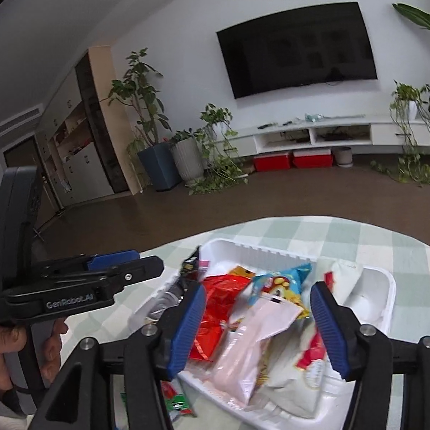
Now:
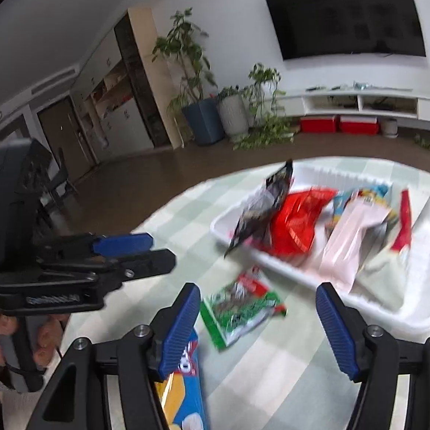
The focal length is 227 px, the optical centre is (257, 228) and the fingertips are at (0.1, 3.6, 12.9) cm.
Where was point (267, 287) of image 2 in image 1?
[176, 391]
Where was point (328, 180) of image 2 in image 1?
[249, 257]
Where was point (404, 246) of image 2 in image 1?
[314, 360]
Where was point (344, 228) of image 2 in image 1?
[241, 338]
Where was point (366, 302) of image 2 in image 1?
[267, 418]
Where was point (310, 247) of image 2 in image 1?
[212, 352]
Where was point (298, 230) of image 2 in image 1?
[200, 333]
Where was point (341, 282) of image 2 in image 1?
[235, 399]
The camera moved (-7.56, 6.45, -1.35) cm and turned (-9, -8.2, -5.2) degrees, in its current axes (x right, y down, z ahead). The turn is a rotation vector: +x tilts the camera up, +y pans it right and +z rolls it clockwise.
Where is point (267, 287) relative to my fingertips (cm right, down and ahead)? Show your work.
In image 1: (176, 391)
Lens distortion: too large to triangulate
Depth ≈ 21.5 cm
Right of the camera = (x - centre x) * depth / focal length = (267 - 257) * 21.5 / 227 = 0.9 cm
Down from the camera = (y - centre y) * depth / focal length = (287 - 228) * 21.5 / 227 = 5.6 cm
From the fingertips = (right, down, depth) - fingertips = (0.9, 5.6, 21.5) - (0.1, 3.6, 12.9) = (0.8, 2.0, 8.6) cm
If I closed now, would that point be between the fingertips? no
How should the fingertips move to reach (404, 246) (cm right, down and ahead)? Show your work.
In image 1: (314, 360)
Lens distortion: too large to triangulate
Depth ≈ 17.3 cm
Right of the camera ≈ 13.3 cm
Down from the camera ≈ 1.6 cm
From the fingertips = (right, down, depth) - fingertips = (13.3, 1.6, 17.3) - (0.1, 3.6, 12.9) = (13.2, -2.0, 4.4) cm
If I closed now, would that point be between the fingertips? no
